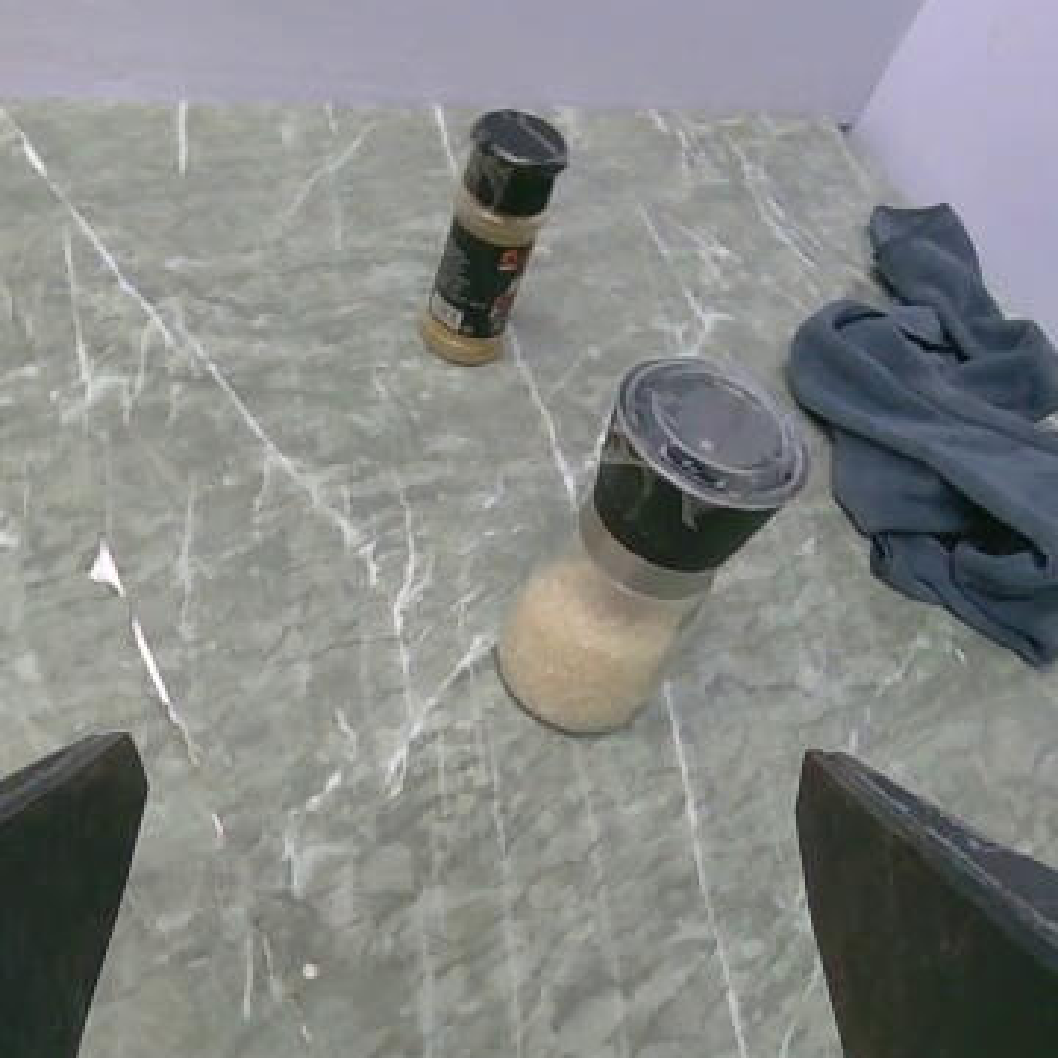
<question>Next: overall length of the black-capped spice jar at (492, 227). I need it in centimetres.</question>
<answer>That's around 11.1 cm.</answer>
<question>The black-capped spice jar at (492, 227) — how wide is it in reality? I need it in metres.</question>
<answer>My estimate is 0.036 m.</answer>
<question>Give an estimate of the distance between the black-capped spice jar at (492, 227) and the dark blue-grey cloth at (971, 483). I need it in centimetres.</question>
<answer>23.8 cm or so.</answer>
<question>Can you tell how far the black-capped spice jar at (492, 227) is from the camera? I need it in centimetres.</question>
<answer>47.5 cm, roughly.</answer>
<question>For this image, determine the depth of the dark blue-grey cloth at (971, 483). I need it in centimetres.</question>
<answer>Its depth is about 51.1 cm.</answer>
